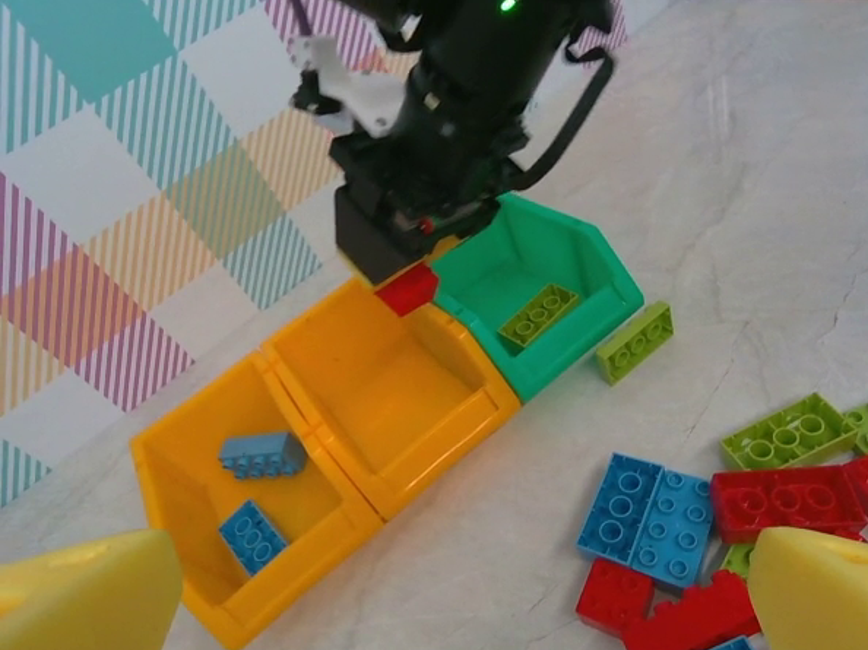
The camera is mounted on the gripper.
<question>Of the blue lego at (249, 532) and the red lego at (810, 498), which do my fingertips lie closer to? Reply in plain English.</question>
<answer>The red lego — that one's closer.</answer>
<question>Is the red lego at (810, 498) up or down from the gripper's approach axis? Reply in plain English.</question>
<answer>In gripper coordinates, the vertical direction toward the red lego at (810, 498) is down.</answer>
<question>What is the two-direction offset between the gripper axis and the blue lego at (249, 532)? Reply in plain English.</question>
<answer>It's 150 mm to the left and 227 mm down in the gripper's frame.</answer>
